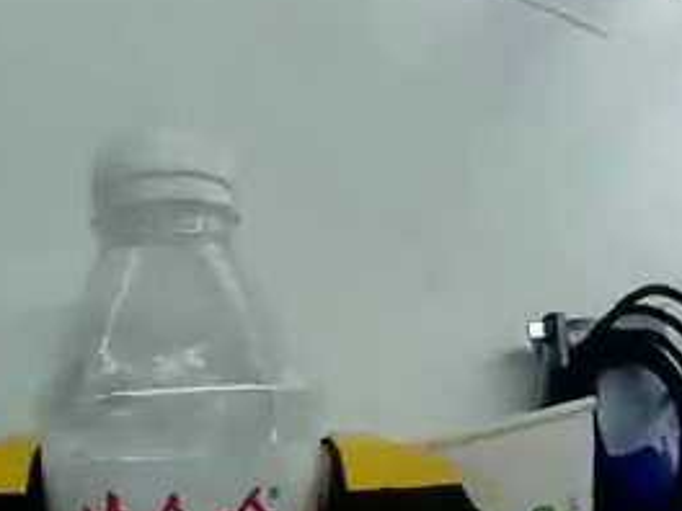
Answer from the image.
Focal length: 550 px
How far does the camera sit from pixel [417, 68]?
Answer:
roughly 30.3 centimeters
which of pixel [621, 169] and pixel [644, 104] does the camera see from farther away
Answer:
pixel [644, 104]
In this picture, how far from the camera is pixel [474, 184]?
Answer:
roughly 27.0 centimeters
